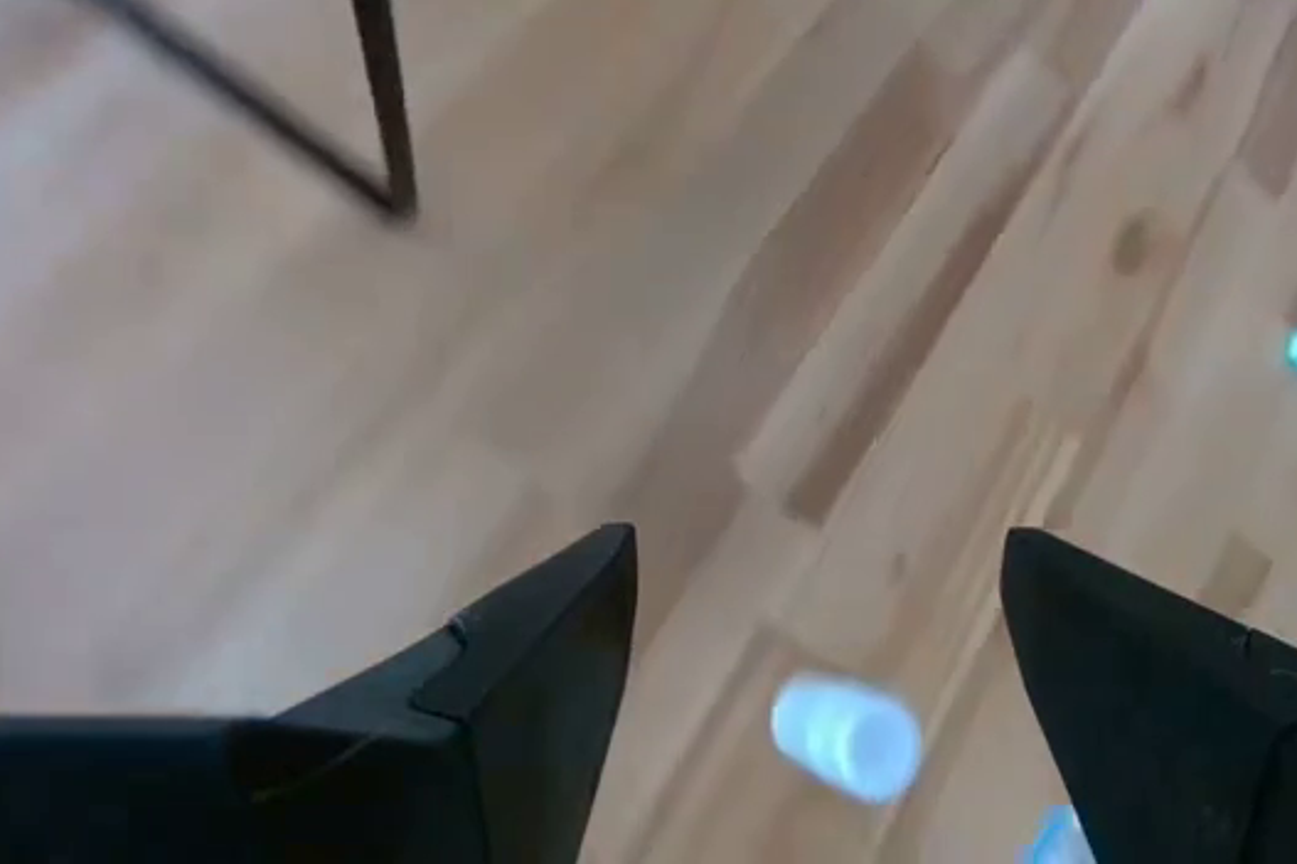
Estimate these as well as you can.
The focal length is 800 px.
| the small white bottle @ (847, 732) width (real) | 3 centimetres |
| measured depth of the small white bottle @ (847, 732) | 26 centimetres |
